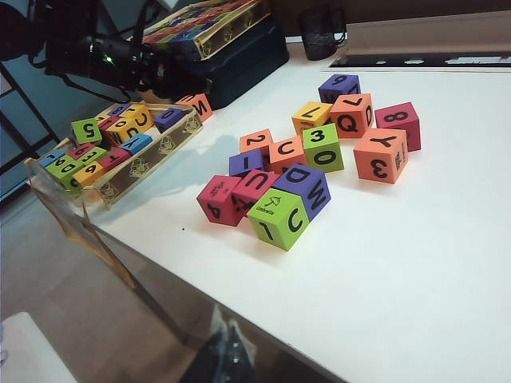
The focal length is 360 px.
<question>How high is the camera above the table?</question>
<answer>33.6 cm.</answer>
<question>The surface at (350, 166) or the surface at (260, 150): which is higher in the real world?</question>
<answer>The surface at (260, 150).</answer>
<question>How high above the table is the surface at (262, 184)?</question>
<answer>4.9 cm.</answer>
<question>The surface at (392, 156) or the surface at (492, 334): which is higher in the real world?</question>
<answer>The surface at (392, 156).</answer>
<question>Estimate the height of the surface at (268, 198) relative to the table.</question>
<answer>5.0 cm.</answer>
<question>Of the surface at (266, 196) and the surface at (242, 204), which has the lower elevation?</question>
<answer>The surface at (242, 204).</answer>
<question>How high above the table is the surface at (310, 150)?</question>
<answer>4.5 cm.</answer>
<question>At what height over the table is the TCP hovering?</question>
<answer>25.4 cm.</answer>
